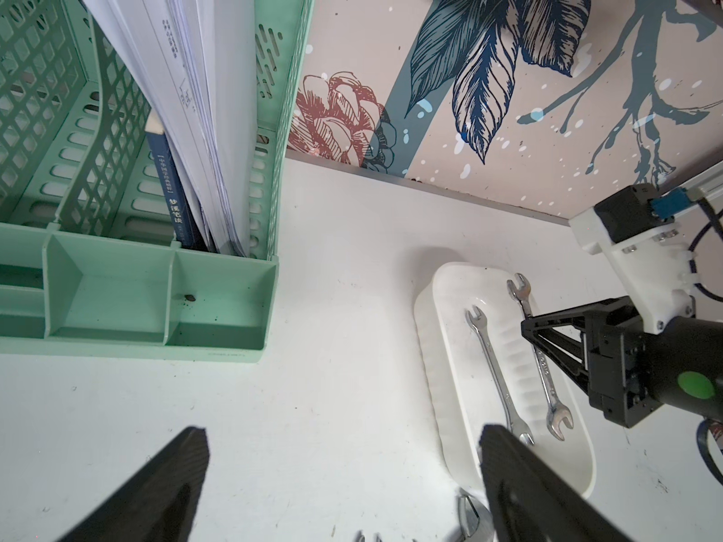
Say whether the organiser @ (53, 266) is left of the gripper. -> yes
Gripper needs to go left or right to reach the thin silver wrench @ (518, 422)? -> For the thin silver wrench @ (518, 422), it's right.
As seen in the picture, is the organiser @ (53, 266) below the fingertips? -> No.
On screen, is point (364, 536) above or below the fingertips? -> In the image, point (364, 536) is below the fingertips.
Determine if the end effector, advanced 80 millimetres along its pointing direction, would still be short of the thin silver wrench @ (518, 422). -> yes
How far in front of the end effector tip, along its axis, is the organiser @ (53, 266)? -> The organiser @ (53, 266): 140 millimetres.
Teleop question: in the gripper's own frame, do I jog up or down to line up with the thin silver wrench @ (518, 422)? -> It's down.
